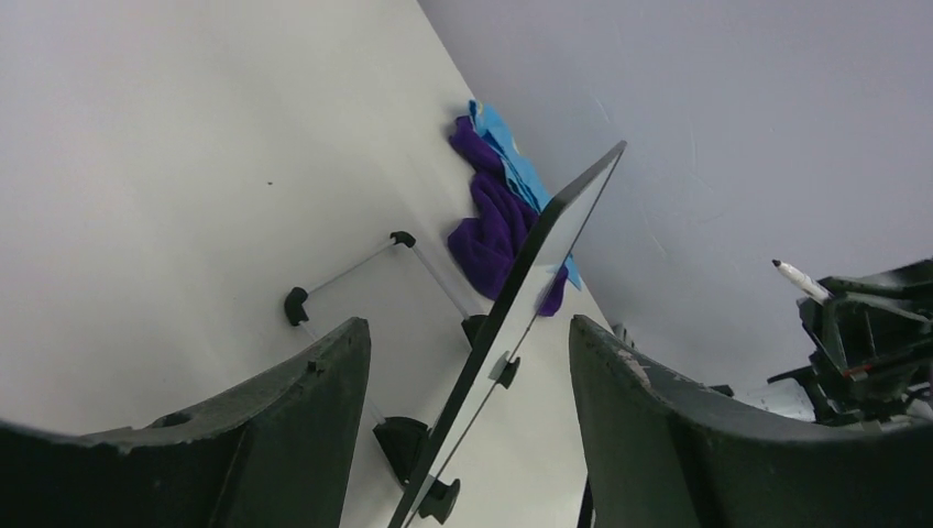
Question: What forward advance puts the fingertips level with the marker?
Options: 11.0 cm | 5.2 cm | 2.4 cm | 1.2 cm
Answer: 11.0 cm

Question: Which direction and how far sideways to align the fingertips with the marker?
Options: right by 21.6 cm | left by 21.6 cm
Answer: right by 21.6 cm

